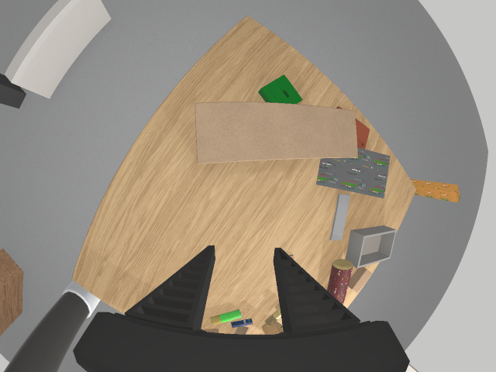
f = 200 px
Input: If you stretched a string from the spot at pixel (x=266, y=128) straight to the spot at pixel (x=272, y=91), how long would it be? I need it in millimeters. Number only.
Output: 144
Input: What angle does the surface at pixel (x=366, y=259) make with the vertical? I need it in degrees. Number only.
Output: 1
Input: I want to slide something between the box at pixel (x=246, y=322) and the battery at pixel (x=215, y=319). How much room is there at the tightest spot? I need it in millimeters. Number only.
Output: 19
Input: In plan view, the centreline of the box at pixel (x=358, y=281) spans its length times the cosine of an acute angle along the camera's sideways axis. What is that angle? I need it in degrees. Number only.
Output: 52
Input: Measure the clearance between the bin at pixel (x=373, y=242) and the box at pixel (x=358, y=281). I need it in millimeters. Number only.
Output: 26
